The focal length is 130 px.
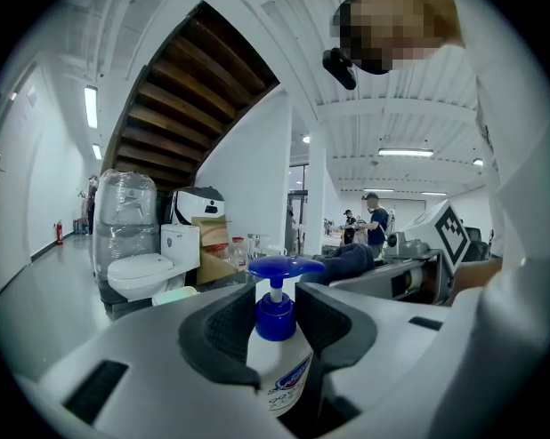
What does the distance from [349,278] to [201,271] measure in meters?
1.205

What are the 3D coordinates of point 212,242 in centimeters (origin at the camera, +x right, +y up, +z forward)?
(-54.8, -19.9, 110.6)

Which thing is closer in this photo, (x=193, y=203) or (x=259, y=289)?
(x=259, y=289)

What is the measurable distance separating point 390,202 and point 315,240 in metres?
4.396

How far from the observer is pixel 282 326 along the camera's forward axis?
0.082 metres

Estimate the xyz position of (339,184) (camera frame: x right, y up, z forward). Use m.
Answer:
(2.310, 1.262, 4.466)

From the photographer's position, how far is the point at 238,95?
1.227 m

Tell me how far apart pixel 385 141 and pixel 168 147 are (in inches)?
152.11

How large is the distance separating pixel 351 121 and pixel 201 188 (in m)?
2.610

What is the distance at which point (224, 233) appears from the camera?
126.3 centimetres

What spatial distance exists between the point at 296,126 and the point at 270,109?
4.314ft

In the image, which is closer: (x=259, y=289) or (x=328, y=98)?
(x=259, y=289)

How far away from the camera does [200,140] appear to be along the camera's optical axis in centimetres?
154.2

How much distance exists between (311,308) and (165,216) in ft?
5.800

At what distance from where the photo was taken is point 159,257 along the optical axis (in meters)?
0.781

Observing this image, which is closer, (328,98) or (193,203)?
(193,203)

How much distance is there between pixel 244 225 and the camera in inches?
59.13

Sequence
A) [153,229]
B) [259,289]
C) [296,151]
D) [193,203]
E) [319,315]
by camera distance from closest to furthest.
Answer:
1. [319,315]
2. [259,289]
3. [153,229]
4. [193,203]
5. [296,151]

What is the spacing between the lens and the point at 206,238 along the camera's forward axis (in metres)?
1.071

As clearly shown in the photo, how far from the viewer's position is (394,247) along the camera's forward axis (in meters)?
0.145

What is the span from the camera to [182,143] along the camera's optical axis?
1514 millimetres

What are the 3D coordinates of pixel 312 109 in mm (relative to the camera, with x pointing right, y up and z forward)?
(515, 1504, 1498)

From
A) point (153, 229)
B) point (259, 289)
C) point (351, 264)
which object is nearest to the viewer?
point (351, 264)
